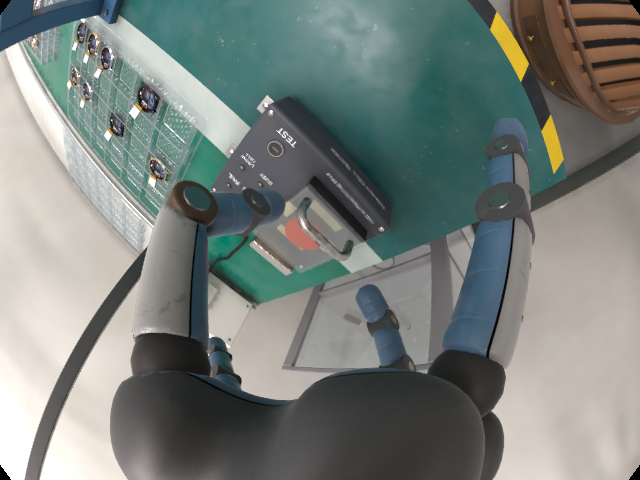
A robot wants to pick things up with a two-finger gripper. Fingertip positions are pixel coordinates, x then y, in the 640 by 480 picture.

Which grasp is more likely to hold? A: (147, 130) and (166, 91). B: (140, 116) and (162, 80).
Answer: B

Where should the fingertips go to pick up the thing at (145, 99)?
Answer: [[143, 75], [155, 119]]

